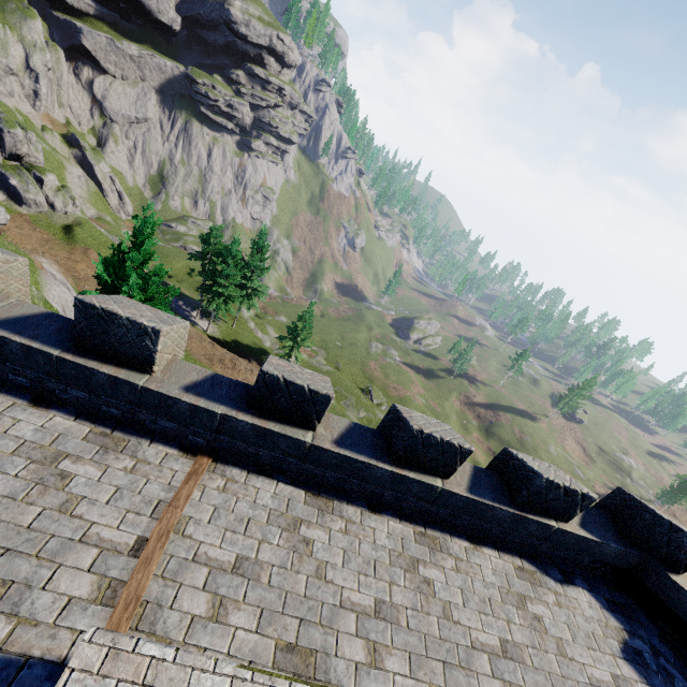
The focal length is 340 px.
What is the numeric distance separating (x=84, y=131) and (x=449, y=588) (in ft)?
273

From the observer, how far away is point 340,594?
17.4 feet

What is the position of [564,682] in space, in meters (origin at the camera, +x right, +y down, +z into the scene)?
(3.58, 5.50, 5.57)

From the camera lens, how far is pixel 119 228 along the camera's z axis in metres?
57.9

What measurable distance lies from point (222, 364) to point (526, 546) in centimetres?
3633

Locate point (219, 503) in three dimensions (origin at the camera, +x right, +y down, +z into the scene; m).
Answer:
(-2.03, 2.63, 5.64)

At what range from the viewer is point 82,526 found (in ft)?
15.2

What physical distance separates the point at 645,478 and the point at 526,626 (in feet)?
332

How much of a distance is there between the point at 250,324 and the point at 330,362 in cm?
1558

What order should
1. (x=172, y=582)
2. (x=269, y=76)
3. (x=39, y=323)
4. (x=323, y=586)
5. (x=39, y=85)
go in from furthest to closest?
1. (x=269, y=76)
2. (x=39, y=85)
3. (x=39, y=323)
4. (x=323, y=586)
5. (x=172, y=582)

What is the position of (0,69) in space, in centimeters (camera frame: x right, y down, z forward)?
(-4842, -3872, 4850)

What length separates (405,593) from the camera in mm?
5703

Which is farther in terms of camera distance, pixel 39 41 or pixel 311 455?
pixel 39 41

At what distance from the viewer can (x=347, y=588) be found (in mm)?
5402

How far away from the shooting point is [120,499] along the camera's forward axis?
201 inches

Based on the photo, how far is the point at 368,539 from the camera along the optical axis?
623 cm

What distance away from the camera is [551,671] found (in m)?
5.64

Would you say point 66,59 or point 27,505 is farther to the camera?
point 66,59

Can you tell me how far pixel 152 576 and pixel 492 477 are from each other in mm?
6413

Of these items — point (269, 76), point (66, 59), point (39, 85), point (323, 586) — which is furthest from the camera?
point (269, 76)

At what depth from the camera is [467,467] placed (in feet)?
24.1

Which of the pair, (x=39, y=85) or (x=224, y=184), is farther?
(x=224, y=184)

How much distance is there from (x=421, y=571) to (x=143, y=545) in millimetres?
4567
